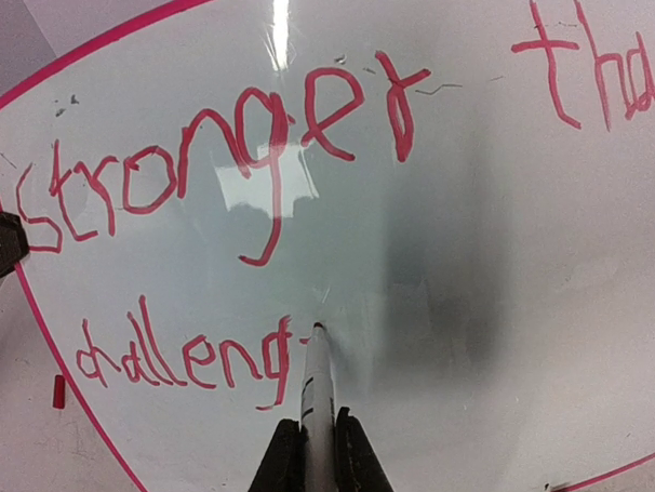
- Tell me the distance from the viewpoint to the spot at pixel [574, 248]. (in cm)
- 12.7 centimetres.
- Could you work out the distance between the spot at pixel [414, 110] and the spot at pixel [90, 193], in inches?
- 5.3 inches.
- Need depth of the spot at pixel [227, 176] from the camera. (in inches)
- 5.1 inches.
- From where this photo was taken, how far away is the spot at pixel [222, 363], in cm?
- 15.7 centimetres.
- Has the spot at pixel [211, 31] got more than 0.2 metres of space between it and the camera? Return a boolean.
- False
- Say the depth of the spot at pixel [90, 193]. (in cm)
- 13.6 centimetres.
